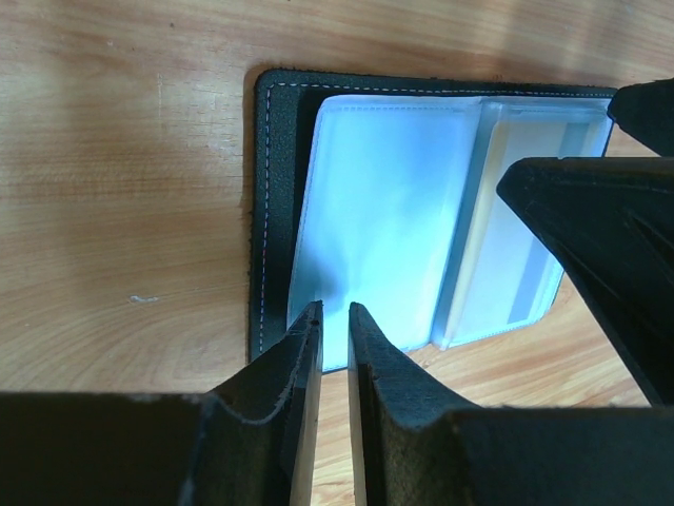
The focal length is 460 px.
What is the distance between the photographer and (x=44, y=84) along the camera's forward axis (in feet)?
0.309

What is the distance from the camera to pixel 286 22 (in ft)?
0.370

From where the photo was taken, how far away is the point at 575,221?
0.120 metres

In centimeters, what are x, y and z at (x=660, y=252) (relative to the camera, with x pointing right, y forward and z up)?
(7.5, 10.4, 0.0)

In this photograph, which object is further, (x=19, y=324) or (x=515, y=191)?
(x=515, y=191)

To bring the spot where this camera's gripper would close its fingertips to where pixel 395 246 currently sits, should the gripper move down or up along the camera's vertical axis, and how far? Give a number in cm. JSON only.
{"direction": "up", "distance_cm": 2.1}

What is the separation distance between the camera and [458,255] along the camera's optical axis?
16.6cm

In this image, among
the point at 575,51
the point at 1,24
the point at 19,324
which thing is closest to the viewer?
the point at 1,24

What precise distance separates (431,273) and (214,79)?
98 mm

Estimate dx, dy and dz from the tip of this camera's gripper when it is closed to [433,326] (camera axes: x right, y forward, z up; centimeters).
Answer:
(3.9, 3.1, -1.0)

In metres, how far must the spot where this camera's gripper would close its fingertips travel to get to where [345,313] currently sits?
0.008

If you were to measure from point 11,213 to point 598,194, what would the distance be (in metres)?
0.137

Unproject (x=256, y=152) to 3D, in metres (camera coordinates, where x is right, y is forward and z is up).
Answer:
(-0.021, 0.121, 0.027)

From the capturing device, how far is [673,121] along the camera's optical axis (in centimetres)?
15.4

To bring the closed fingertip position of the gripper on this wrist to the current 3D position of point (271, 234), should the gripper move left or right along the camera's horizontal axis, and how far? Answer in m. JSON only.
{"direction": "left", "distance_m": 0.018}

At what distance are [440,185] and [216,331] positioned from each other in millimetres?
86

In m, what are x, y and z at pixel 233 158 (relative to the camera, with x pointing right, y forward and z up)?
(-0.027, 0.120, 0.025)

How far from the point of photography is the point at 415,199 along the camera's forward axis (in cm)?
14.9

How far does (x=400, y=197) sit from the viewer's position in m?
0.146

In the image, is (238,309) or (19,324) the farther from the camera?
(238,309)

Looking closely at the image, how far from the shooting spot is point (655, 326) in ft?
0.376

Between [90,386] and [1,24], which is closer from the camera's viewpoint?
[1,24]

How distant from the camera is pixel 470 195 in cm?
15.7

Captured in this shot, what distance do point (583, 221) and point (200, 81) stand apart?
103mm

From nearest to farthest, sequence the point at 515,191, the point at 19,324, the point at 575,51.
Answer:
the point at 19,324 → the point at 515,191 → the point at 575,51

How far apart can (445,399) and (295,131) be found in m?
0.079
